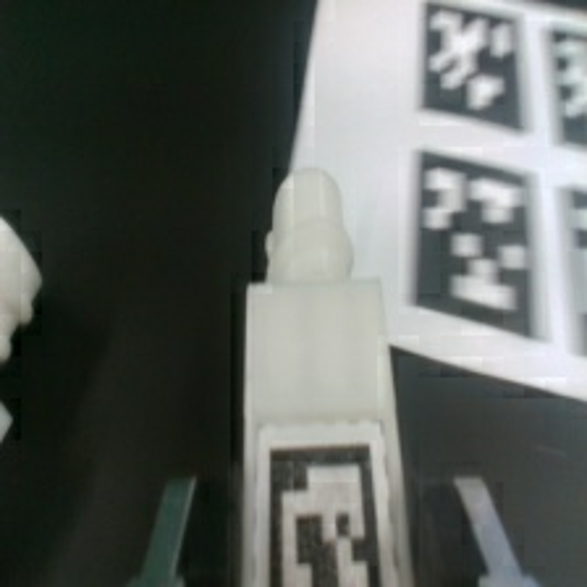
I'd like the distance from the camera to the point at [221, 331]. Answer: 151 millimetres
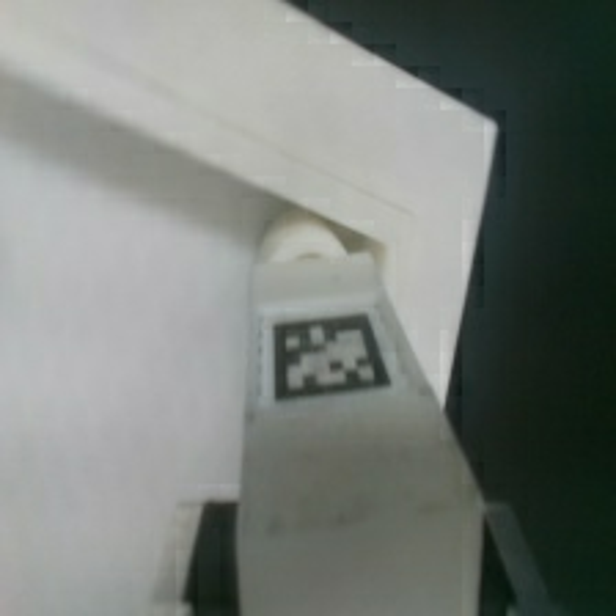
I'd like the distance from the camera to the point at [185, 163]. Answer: 139 millimetres
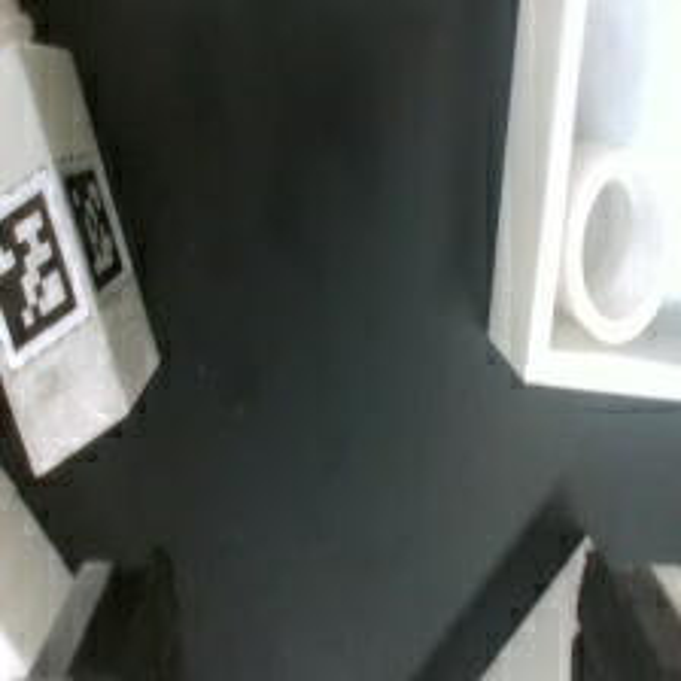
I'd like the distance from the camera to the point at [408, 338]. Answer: 170 millimetres
